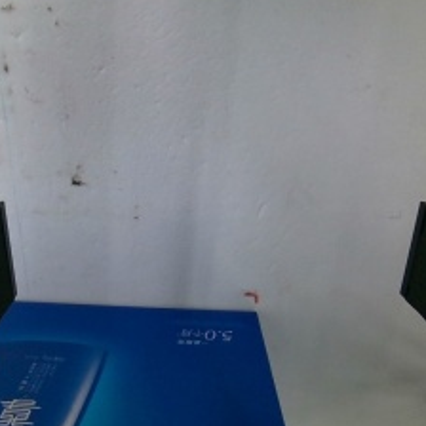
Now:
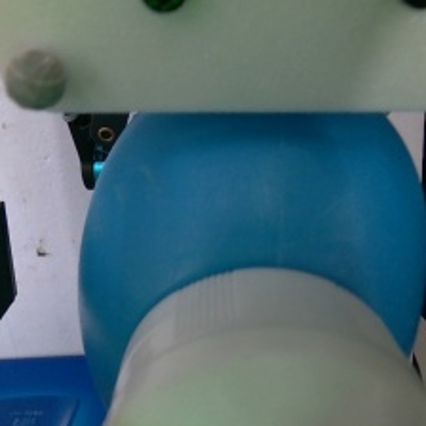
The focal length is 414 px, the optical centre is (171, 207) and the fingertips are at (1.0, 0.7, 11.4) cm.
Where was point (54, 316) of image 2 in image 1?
[80, 257]
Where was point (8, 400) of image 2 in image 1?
[22, 343]
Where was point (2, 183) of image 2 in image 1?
[44, 93]
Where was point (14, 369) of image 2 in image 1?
[27, 313]
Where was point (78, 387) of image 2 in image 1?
[105, 337]
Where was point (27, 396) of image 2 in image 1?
[46, 341]
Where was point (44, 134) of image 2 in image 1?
[103, 39]
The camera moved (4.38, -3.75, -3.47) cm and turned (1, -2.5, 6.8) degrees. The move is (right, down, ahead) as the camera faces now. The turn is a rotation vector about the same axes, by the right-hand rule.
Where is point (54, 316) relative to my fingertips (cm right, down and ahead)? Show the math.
Match in image 1: (80, 257)
Lens distortion: small
With the camera's turn undone = (80, 257) rotated by (-1, 2.5, -6.8) degrees = (105, 273)
Disparity in x = 105 - 54 = 51 px
Pixels from centre = 105 - 171 = -66 px
Depth = (focal length × move right - pixels from centre × move ahead) / disparity = (414 × 4.38 - (-66) × (-3.47)) / 51 = (1813.32 - 229.02) / 51 = 1584.3 / 51 = 31.1 cm
Right of the camera = (x - centre x) × depth / focal length = (54 - 171) × 31.1 / 414 = -8.8 cm
Down from the camera = (y - centre y) × depth / focal length = (316 - 207) × 31.1 / 414 = 8.2 cm
Offset = (right, down, depth) - fingertips = (-8.8, 8.2, 31.1) - (1.0, 0.7, 11.4) = (-9.8, 7.5, 19.7) cm
If I closed now, would that point be between the fingertips? no
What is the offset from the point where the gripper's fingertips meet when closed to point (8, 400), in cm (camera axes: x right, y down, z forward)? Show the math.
Match in image 1: (22, 343)
Lens distortion: small
With the camera's turn undone = (22, 343) rotated by (-1, 2.5, -6.8) degrees = (59, 365)
Disparity in x = 59 - 8 = 51 px
Pixels from centre = 59 - 171 = -112 px
Depth = (focal length × move right - pixels from centre × move ahead) / disparity = (414 × 4.38 - (-112) × (-3.47)) / 51 = (1813.32 - 388.64) / 51 = 1424.68 / 51 = 27.9 cm
Right of the camera ≈ -11.0 cm
Down from the camera ≈ 13.1 cm
Offset = (right, down, depth) - fingertips = (-11.0, 13.1, 27.9) - (1.0, 0.7, 11.4) = (-12.0, 12.4, 16.5) cm
If I closed now, would that point be between the fingertips? no
